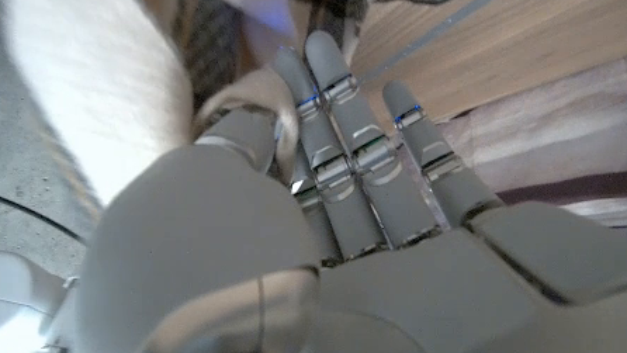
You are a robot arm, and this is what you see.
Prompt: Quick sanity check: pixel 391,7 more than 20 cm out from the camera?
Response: Yes

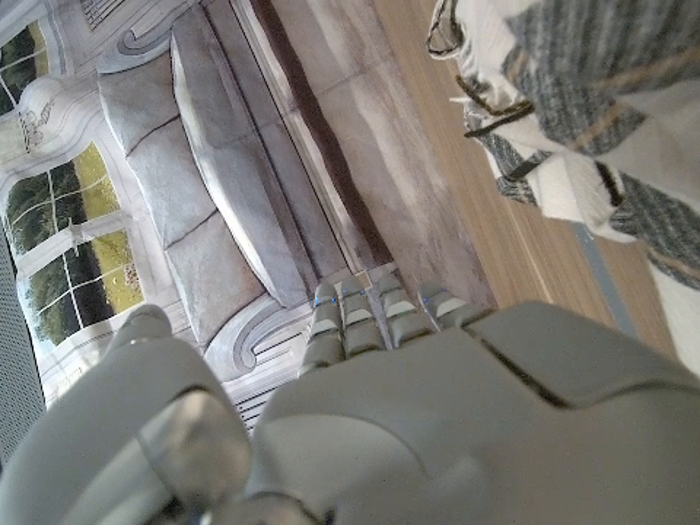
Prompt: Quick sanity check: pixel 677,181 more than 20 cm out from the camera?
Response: No

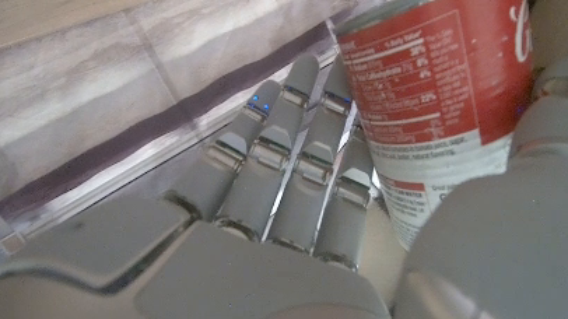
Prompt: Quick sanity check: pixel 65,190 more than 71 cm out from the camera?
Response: No

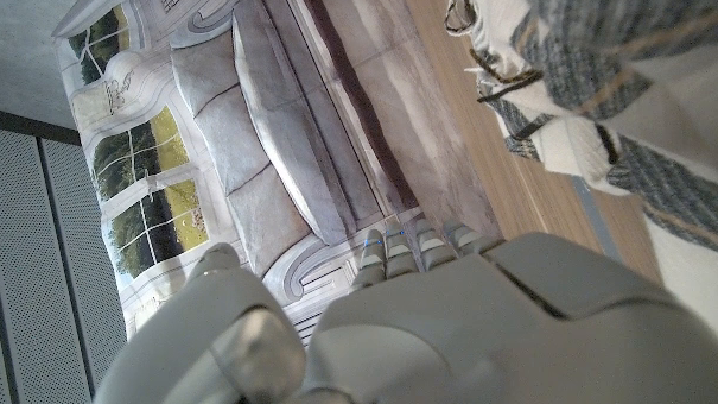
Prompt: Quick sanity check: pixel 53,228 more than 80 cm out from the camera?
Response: Yes

